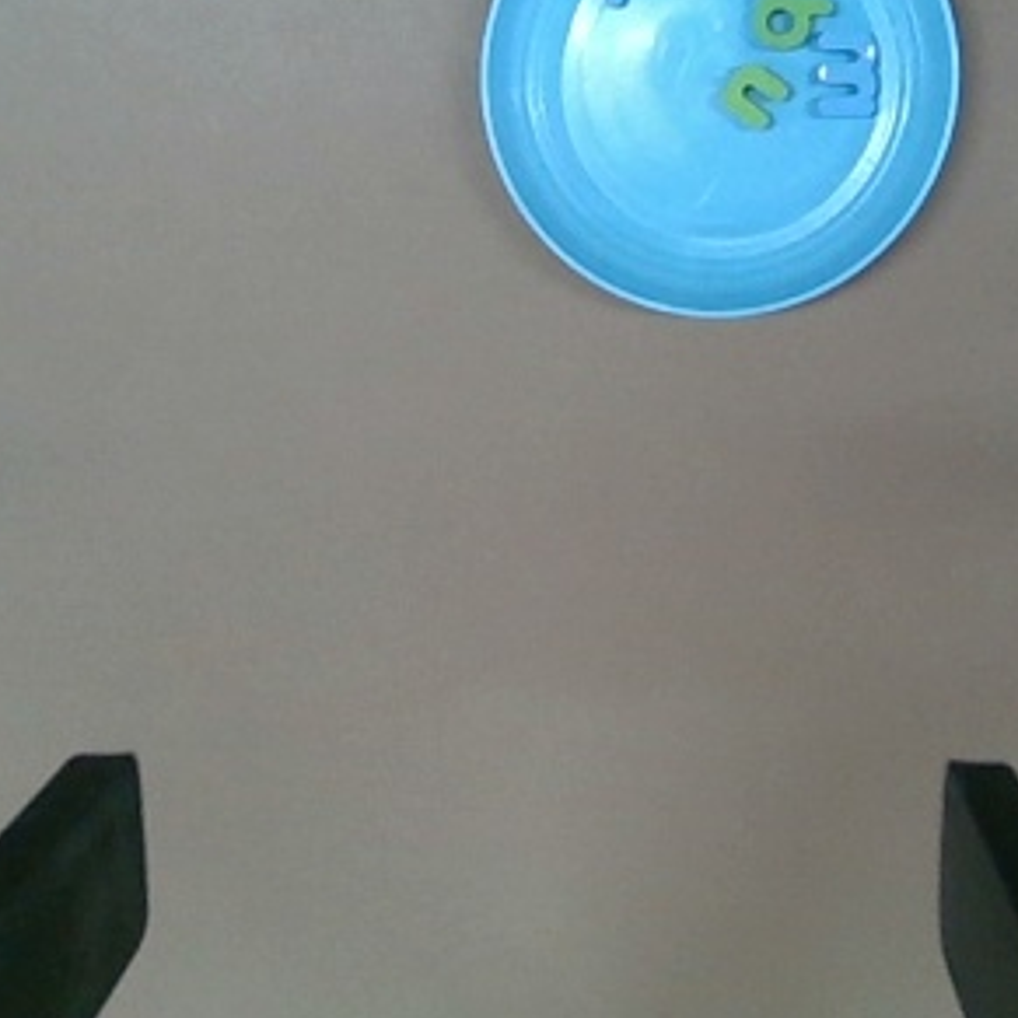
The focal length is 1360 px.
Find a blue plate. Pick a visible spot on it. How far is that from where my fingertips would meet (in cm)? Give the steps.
Where the fingertips would meet: pixel (541, 839), depth ≈ 16.4 cm
Blue plate: pixel (722, 40), depth ≈ 58.1 cm
Forward = object depth − fingertip depth = 58.1 − 16.4 = 41.7 cm
Right of the fingertips ≈ 5.1 cm
Down from the fingertips ≈ -18.5 cm
Straight-line distance = √(forward² + right² + down²) = √(41.7² + 5.1² + (-18.5)²) = 45.9 cm
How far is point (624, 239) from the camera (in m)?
0.592
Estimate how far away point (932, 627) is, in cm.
62.4
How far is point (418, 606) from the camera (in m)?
0.644
